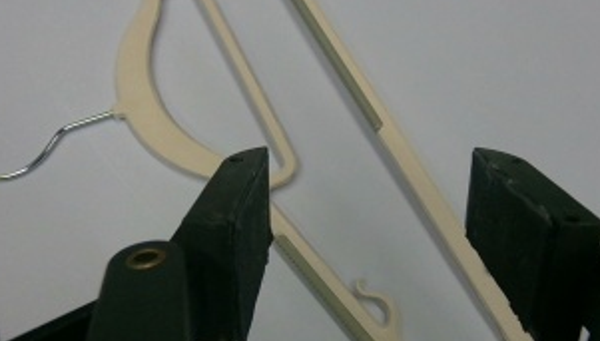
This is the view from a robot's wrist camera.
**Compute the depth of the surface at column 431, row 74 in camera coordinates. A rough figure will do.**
Roughly 256mm.

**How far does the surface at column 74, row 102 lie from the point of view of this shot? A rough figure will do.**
Roughly 244mm.

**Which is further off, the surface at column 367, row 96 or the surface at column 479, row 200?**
The surface at column 367, row 96.

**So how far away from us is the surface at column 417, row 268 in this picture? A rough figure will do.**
Roughly 211mm.

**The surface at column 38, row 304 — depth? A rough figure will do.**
Roughly 204mm.

